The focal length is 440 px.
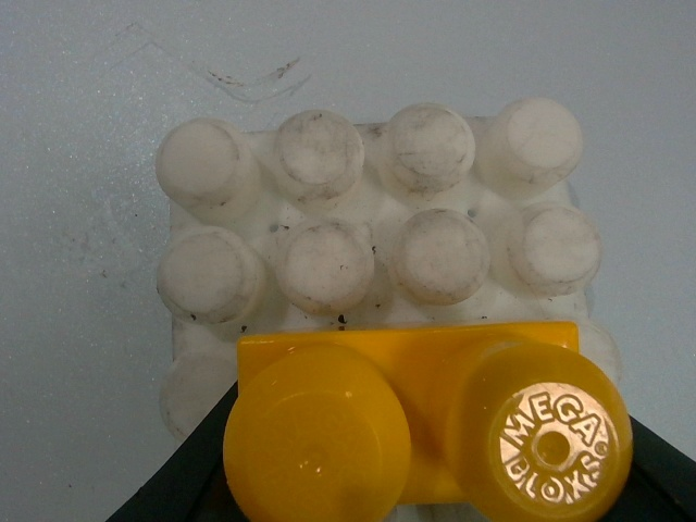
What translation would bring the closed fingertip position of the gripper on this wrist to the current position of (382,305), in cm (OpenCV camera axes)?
(0.0, -1.2, 0.5)

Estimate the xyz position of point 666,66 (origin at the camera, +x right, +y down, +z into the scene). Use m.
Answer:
(0.111, -0.070, 0.150)

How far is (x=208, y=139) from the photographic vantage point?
0.349ft

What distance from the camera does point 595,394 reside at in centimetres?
6.1

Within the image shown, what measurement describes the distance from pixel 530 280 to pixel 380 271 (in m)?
0.04

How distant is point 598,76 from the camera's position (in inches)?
5.86

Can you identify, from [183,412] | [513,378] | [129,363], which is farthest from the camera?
[129,363]

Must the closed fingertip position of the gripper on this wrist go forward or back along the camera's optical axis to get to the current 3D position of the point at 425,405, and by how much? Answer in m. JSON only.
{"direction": "back", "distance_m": 0.030}

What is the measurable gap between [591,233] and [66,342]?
0.15 meters

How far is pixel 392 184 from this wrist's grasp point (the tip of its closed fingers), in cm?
4.3

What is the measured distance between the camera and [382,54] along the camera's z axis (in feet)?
0.49

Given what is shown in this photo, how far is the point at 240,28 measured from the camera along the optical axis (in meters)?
0.15

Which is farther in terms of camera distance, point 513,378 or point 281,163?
point 281,163

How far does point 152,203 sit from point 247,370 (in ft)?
0.30

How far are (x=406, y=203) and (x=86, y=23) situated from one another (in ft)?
0.44

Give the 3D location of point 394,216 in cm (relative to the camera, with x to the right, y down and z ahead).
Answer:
(1.2, -1.3, 11.1)

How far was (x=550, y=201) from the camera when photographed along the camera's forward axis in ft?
0.35

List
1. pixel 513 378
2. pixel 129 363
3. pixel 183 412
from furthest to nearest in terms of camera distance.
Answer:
pixel 129 363 → pixel 183 412 → pixel 513 378

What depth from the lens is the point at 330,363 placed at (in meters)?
0.06

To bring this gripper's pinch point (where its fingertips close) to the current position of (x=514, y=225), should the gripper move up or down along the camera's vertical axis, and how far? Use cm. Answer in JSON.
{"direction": "up", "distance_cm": 3.1}

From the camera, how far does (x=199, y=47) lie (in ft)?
0.49

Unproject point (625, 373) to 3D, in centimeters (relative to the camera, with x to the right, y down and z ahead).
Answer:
(8.7, 3.3, 13.4)

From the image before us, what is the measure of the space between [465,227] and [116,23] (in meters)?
0.14

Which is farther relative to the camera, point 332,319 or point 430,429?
point 332,319

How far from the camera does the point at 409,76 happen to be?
0.15 m

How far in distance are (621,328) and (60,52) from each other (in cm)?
21.1

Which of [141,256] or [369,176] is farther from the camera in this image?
[141,256]
